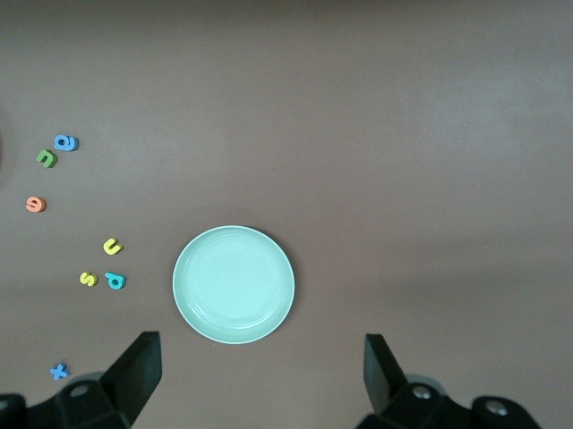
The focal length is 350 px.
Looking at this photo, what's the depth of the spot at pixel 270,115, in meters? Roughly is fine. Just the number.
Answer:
0.55
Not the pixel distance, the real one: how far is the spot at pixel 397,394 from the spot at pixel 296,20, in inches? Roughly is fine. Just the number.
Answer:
22
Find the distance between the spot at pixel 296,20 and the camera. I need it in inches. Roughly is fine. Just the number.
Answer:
21
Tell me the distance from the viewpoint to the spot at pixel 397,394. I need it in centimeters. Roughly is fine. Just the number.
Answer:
11
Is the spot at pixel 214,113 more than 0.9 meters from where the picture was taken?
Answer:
no
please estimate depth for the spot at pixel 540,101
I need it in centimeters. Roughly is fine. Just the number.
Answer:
54
